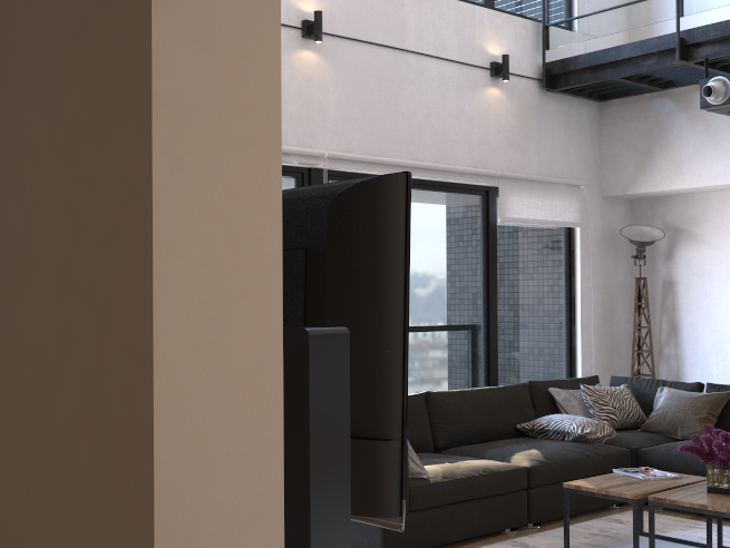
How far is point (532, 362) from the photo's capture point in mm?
7437

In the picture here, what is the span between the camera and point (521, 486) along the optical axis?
5279 millimetres

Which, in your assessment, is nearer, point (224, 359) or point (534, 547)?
point (224, 359)

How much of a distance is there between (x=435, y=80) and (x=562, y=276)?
1969 millimetres

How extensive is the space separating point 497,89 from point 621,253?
188cm

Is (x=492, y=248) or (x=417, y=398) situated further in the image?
(x=492, y=248)

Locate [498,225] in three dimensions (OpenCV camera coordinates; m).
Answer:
(0.97, -0.35, 7.22)

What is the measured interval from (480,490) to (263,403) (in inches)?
173

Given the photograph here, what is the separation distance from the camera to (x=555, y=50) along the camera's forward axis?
7577mm

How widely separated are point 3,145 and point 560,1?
6.85m

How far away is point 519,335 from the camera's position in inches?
289

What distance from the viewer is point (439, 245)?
680cm

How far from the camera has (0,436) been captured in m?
0.99

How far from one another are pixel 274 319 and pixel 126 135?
196 mm

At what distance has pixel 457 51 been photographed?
6.85 meters

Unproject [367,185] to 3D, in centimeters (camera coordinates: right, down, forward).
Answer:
(0, -19, 212)

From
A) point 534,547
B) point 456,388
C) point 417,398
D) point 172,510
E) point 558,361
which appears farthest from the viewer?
point 558,361

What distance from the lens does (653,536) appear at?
4480mm

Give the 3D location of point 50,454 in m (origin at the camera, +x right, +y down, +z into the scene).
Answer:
(-0.29, 0.17, 0.90)

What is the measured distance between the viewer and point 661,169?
24.7 ft

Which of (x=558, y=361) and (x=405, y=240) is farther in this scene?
(x=558, y=361)

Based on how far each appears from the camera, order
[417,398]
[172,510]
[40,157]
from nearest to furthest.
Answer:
[172,510] → [40,157] → [417,398]

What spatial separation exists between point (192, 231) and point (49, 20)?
0.28m
